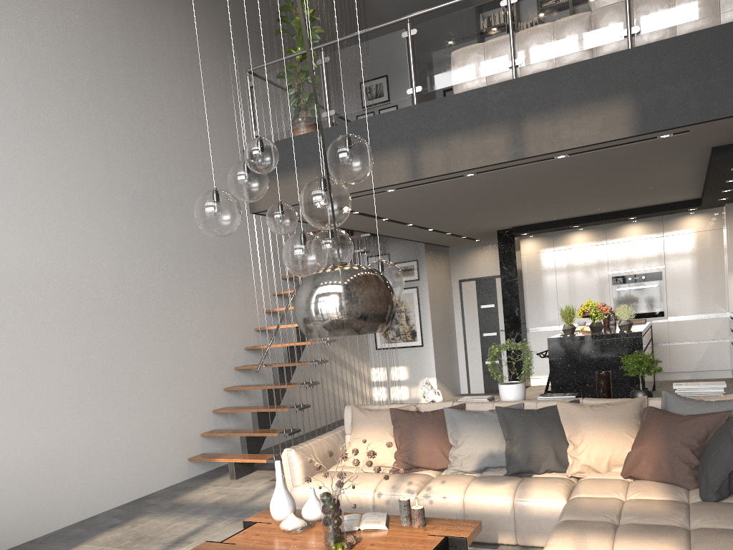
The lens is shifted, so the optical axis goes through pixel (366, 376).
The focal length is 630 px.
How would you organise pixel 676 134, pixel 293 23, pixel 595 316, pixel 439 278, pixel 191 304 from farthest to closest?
1. pixel 439 278
2. pixel 191 304
3. pixel 595 316
4. pixel 293 23
5. pixel 676 134

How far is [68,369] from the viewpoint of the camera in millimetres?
5530

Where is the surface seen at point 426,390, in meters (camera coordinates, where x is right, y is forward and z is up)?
(0.52, 5.35, -0.12)

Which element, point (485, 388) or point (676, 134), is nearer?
point (676, 134)

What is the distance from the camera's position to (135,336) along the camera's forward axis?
622cm

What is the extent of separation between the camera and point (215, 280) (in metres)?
7.34

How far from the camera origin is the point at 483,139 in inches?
195

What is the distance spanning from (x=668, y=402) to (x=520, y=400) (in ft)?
3.40

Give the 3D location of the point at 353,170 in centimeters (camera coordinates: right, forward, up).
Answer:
(-6, 302, 100)

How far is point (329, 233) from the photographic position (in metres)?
3.43

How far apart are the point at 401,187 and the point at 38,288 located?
3243 mm

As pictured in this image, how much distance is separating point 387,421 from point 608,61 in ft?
10.1

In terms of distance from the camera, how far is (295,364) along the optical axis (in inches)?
282

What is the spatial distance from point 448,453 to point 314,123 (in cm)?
351

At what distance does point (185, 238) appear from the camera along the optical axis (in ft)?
22.7

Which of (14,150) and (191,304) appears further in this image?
(191,304)

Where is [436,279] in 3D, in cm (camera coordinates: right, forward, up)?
(117, 1054, 164)

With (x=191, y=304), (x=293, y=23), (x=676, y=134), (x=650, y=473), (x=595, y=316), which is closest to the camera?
(x=650, y=473)

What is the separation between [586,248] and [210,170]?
17.7 feet

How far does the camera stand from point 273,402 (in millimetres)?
7173

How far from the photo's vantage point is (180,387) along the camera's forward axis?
6.74 meters

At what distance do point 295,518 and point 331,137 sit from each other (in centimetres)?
353

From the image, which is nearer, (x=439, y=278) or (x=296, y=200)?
(x=296, y=200)
